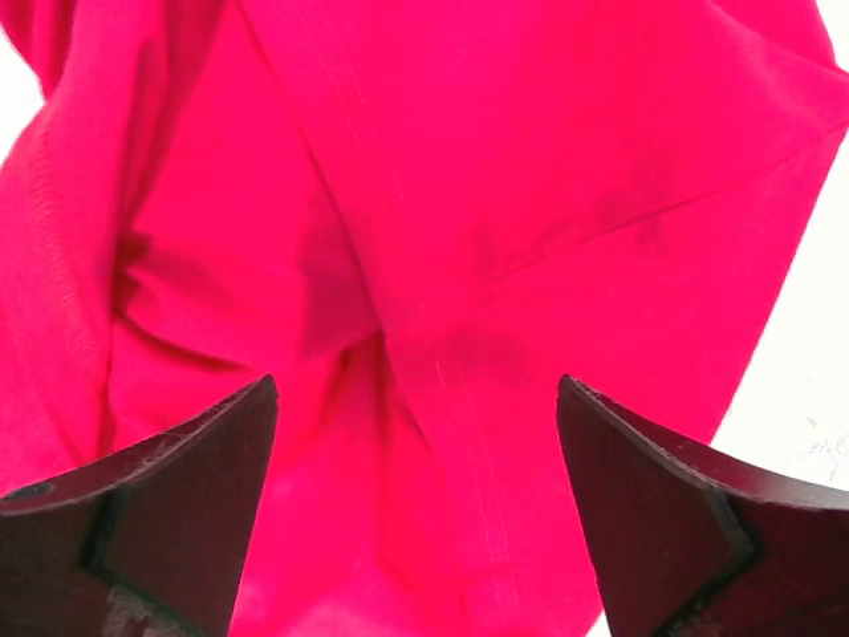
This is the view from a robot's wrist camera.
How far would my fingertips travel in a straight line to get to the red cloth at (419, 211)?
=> Roughly 5.7 centimetres.
